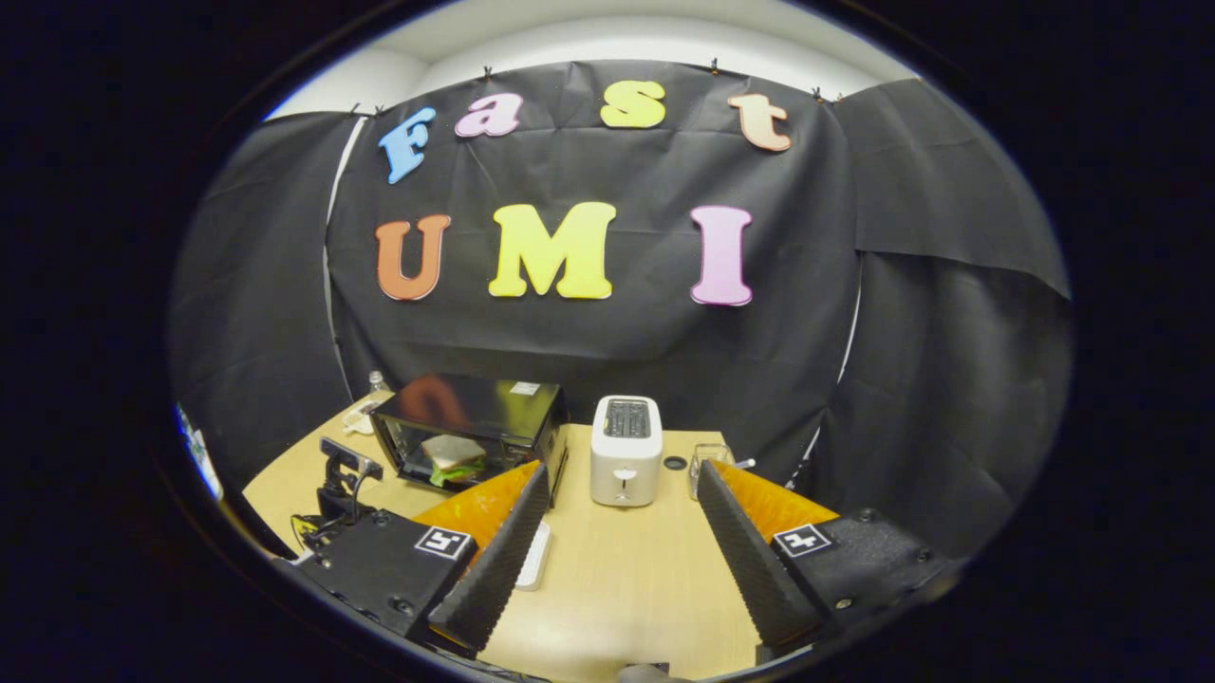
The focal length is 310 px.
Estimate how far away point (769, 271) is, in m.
0.729
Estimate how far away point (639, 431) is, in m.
0.503
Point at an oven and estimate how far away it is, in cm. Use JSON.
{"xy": [470, 436], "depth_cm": 41.6}
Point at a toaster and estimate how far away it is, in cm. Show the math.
Pixel: (625, 463)
Opposite edges: (591, 451), (662, 451)
Apparent span = 662 - 591 = 71 px
Actual span ≈ 11.1 cm
Depth = focal length × actual span / apparent span = 310 × 11.1 / 71 = 48.5 cm
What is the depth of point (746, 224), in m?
0.700
